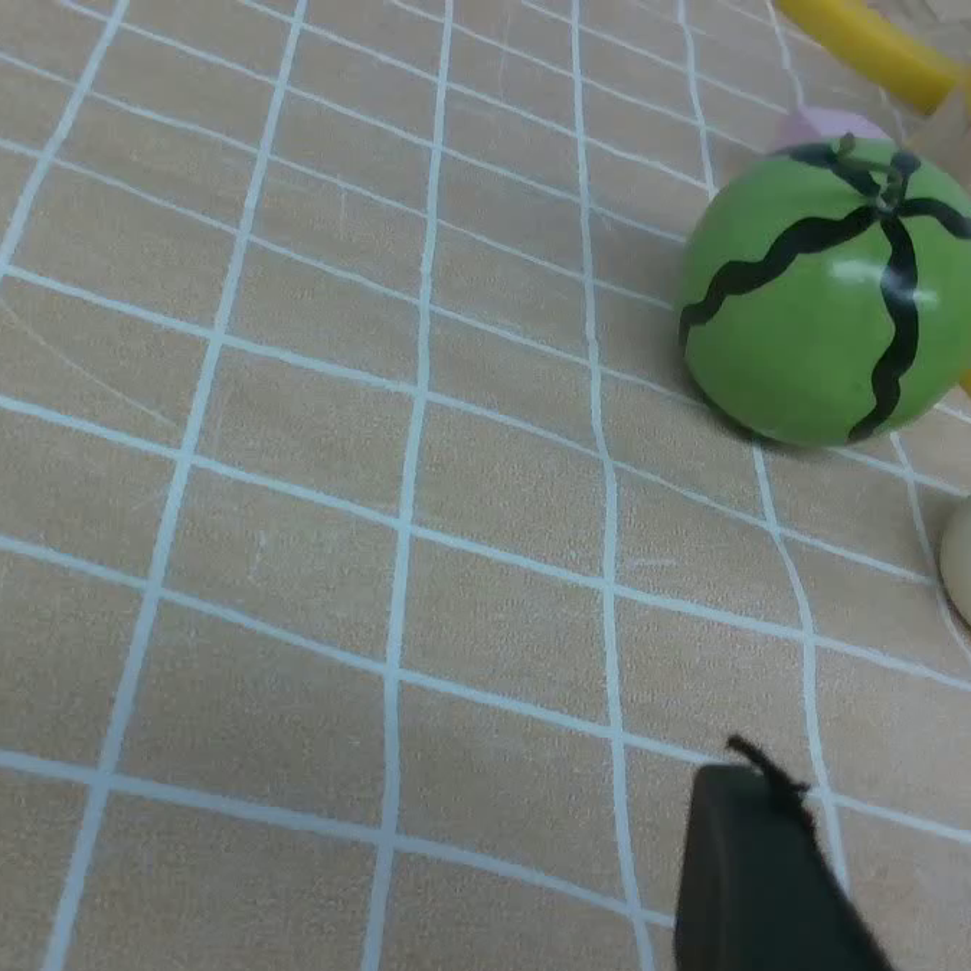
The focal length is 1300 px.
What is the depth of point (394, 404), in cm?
29.6
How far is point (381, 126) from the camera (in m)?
0.375
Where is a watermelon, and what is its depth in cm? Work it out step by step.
Position in the image: (834, 319)
Endpoints: (807, 145), (861, 438)
Size in the image = √((861 − 807)² + (438 − 145)²) = 298 px
Physical size ≈ 7.2 cm
Distance from the camera = focal length × physical size / size in the image = 1300 × 7.2 / 298 = 31.4 cm
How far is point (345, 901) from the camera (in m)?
0.212
